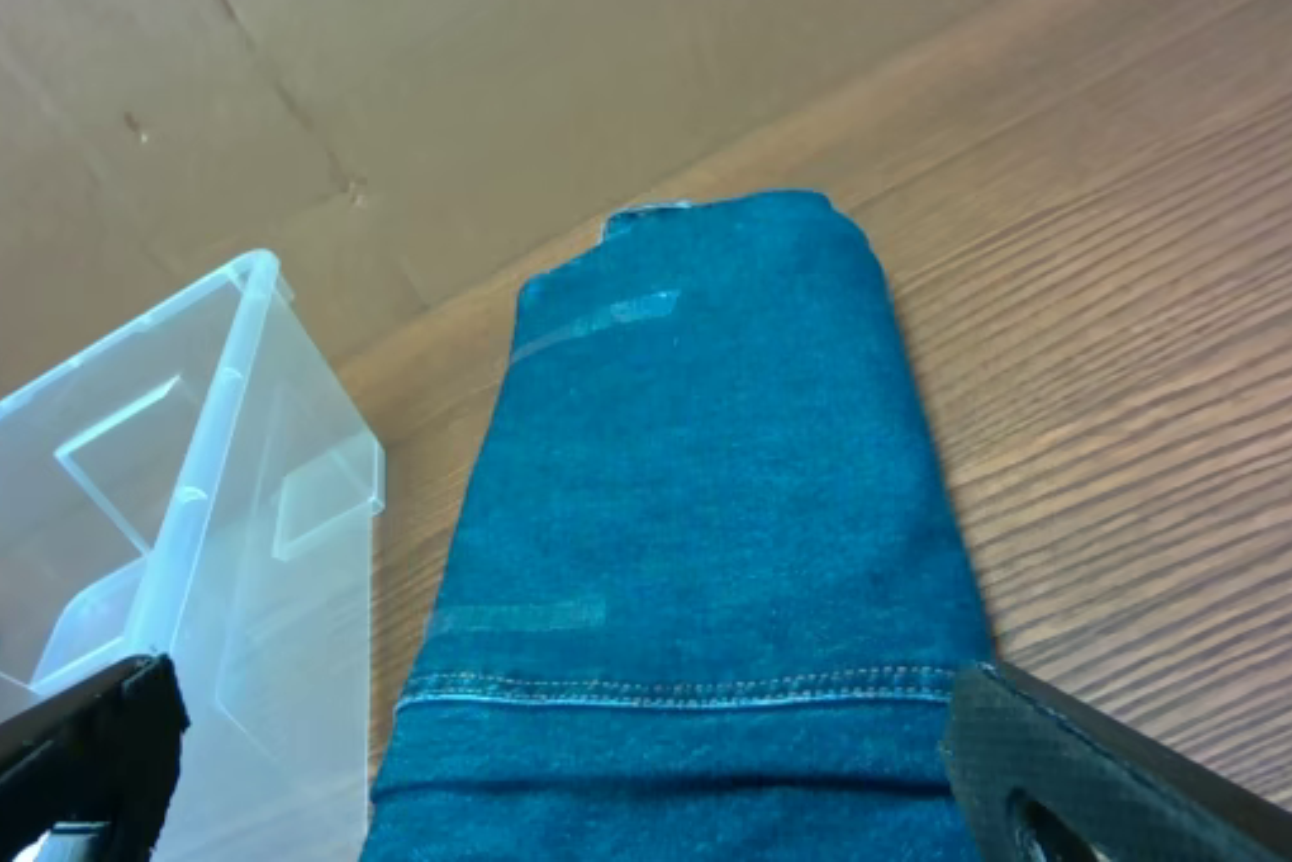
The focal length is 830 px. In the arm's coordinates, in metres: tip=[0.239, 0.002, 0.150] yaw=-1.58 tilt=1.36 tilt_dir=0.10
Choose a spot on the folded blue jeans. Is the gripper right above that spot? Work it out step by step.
Folded blue jeans: pixel (697, 508)
Spot straight below the gripper: below the picture
Gap right in the picture ≈ -0.012 m
Gap up in the picture ≈ 0.143 m
Picture right, in the arm's axes = (cos(yaw), sin(yaw)) = (cos(-1.58), sin(-1.58)) = (-0.009, -1.000)
Picture up, in the arm's axes = (-sin(yaw), cos(yaw)) = (1.000, -0.009)
Move = gap right × picture right + gap up × picture up = -0.012 × (-0.009, -1.000) + 0.143 × (1.000, -0.009) = (0.143, 0.011) m
Target = tip + move = (0.239, 0.002) + (0.143, 0.011) = (0.382, 0.013) m
Length of the move = √(0.143² + 0.011²) = 0.143 m
Lined up (within 0.02 m)? 0.143 ≥ 0.02, so no
